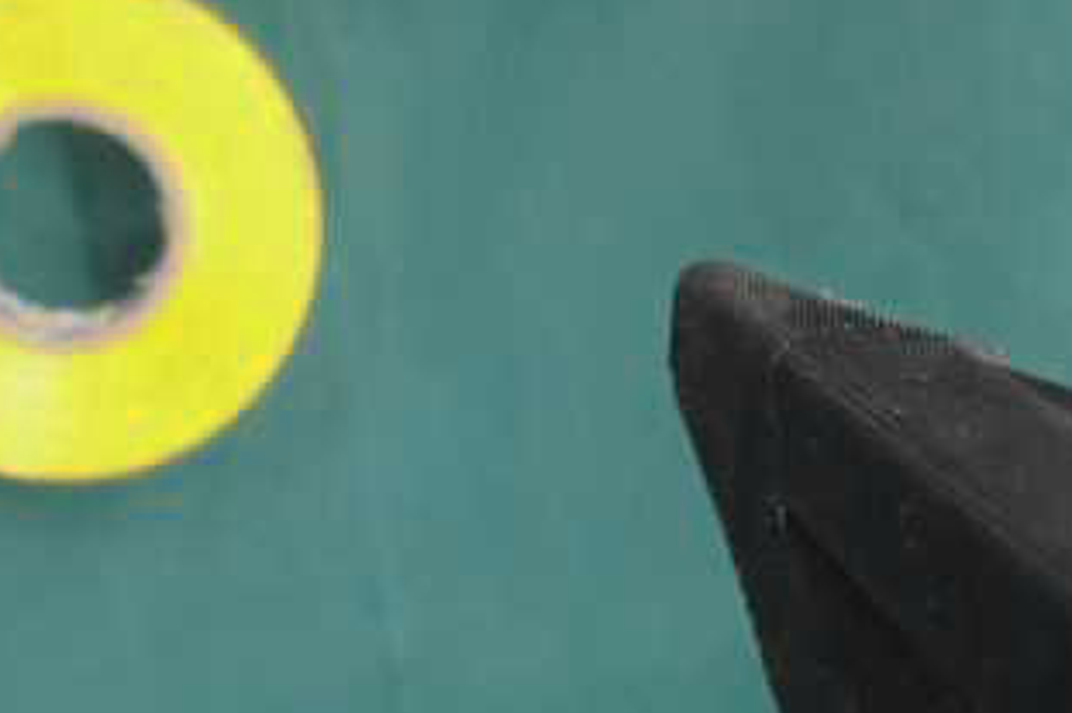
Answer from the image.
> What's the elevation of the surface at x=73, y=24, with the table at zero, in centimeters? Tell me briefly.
It's 2 centimetres up.
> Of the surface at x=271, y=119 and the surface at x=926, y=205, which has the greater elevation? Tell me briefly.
The surface at x=271, y=119 is higher.
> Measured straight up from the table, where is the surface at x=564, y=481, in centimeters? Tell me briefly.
It's 0 centimetres up.
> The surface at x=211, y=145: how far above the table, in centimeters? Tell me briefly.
Its height is 2 centimetres.
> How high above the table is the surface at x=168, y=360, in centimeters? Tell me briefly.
It's 2 centimetres up.
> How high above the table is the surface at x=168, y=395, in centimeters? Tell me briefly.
It's 2 centimetres up.
